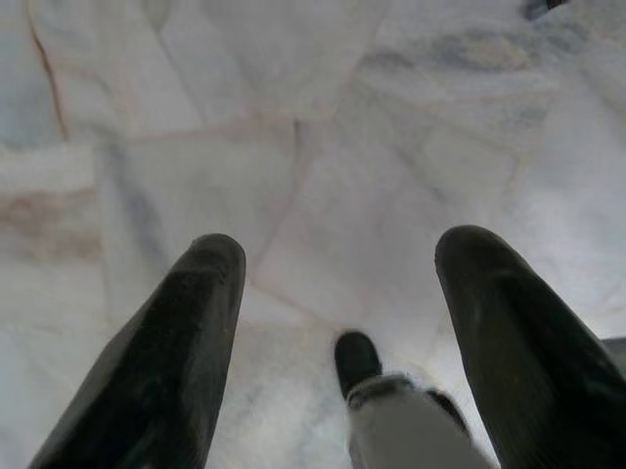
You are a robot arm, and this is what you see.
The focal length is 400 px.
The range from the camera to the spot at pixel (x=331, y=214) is 25 inches.
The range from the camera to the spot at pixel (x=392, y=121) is 26 inches.
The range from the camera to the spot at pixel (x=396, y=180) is 26 inches.
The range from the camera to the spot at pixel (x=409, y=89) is 26 inches.
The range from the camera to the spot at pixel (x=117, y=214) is 26 inches.
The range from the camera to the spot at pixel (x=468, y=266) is 3 inches.
